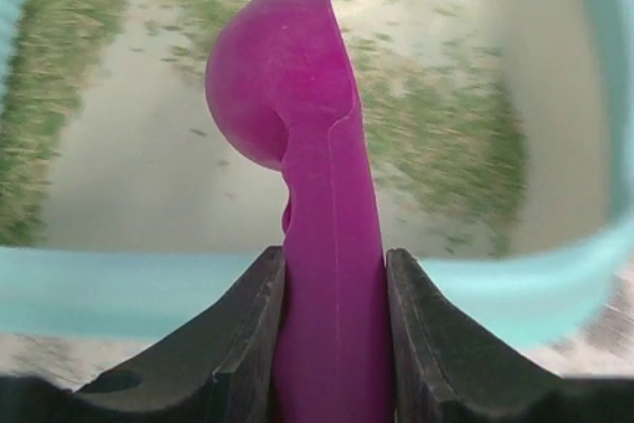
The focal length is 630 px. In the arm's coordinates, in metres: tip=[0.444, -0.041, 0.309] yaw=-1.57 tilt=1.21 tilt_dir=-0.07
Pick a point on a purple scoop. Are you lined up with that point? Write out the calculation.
Purple scoop: at (288, 85)
Where the gripper would land, going straight down: (338, 259)
Gap right in the image ≈ -0.012 m
Gap up in the image ≈ 0.050 m
Image right, in the arm's axes = (cos(yaw), sin(yaw)) = (cos(-1.57), sin(-1.57)) = (0.001, -1.000)
Image up, in the arm's axes = (-sin(yaw), cos(yaw)) = (1.000, 0.001)
Move = gap right * image right + gap up * image up = -0.012 * (0.001, -1.000) + 0.050 * (1.000, 0.001) = (0.050, 0.012) m
New position = tip + move = (0.444, -0.041) + (0.050, 0.012) = (0.494, -0.029) m
Distance to move = sqrt(0.050^2 + 0.012^2) = 0.051 m
Lined up (within 0.02 m)? 0.051 >= 0.02, so no
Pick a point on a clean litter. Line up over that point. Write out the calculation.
Clean litter: at (53, 41)
Where the gripper would land, going straight down: (338, 259)
Gap right in the image ≈ -0.152 m
Gap up in the image ≈ 0.198 m
Image right, in the arm's axes = (cos(yaw), sin(yaw)) = (cos(-1.57), sin(-1.57)) = (0.001, -1.000)
Image up, in the arm's axes = (-sin(yaw), cos(yaw)) = (1.000, 0.001)
Move = gap right * image right + gap up * image up = -0.152 * (0.001, -1.000) + 0.198 * (1.000, 0.001) = (0.198, 0.152) m
New position = tip + move = (0.444, -0.041) + (0.198, 0.152) = (0.642, 0.111) m
Distance to move = sqrt(0.198^2 + 0.152^2) = 0.250 m
Lined up before the move (within 0.02 m)? 0.250 >= 0.02, so no
